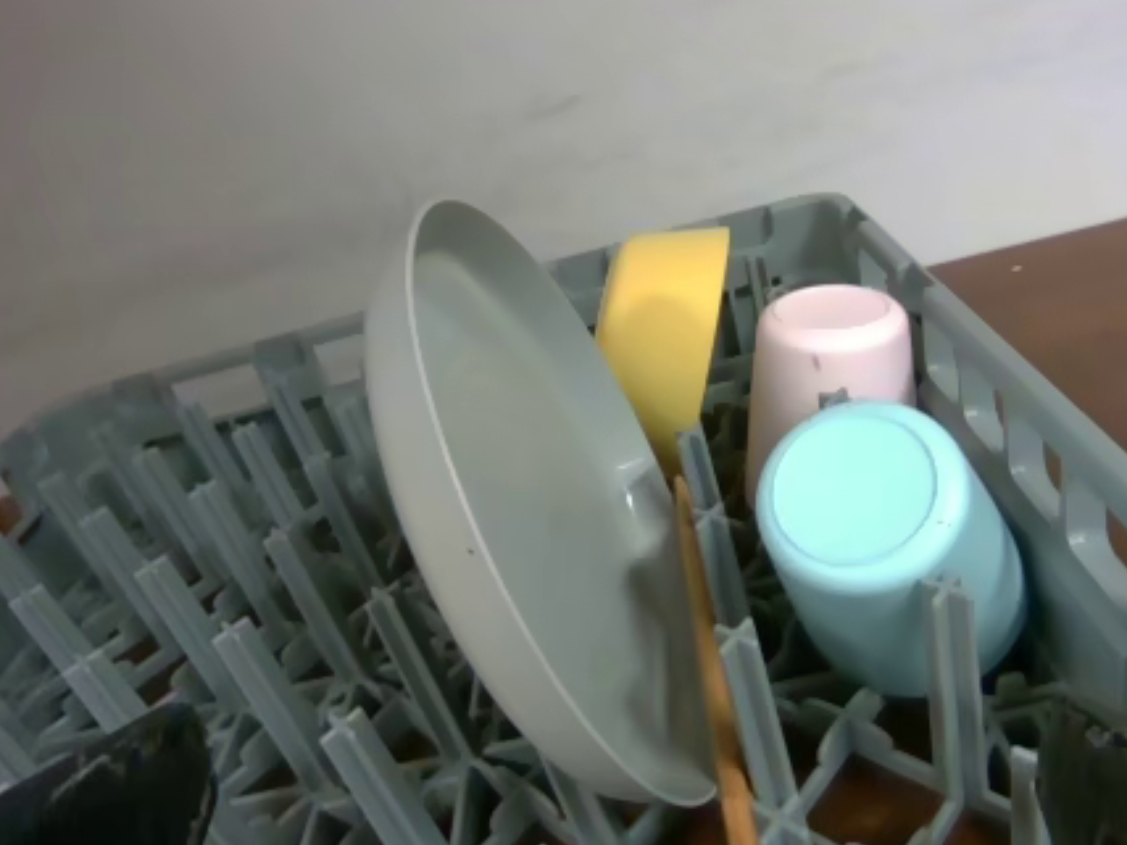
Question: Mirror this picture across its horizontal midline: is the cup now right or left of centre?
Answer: right

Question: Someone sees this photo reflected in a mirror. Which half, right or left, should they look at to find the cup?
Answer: left

